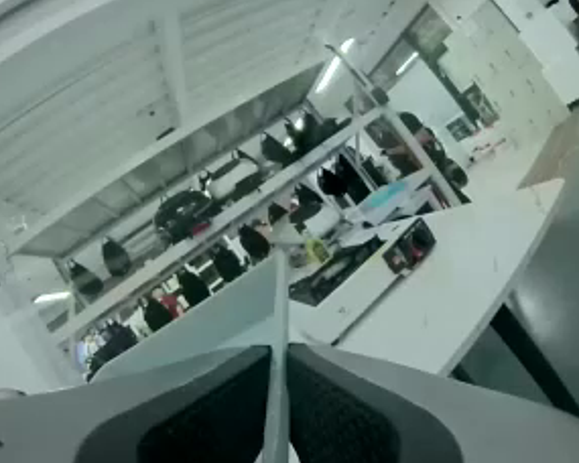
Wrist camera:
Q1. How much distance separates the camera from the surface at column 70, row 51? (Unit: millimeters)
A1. Around 1557 mm.

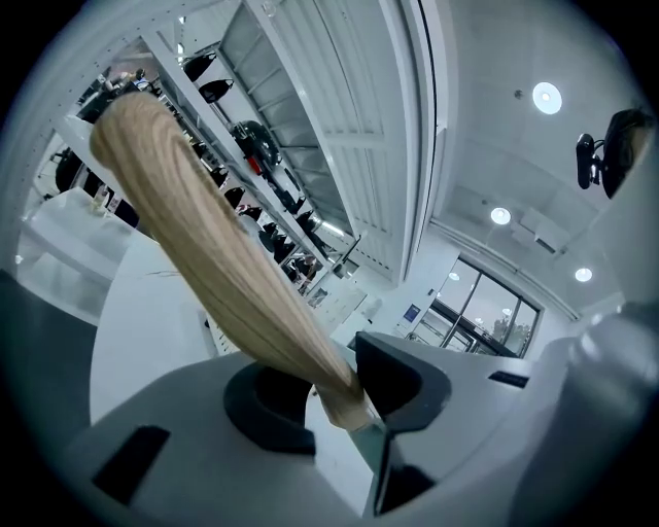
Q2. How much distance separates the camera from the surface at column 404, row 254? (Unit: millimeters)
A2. Around 2939 mm.

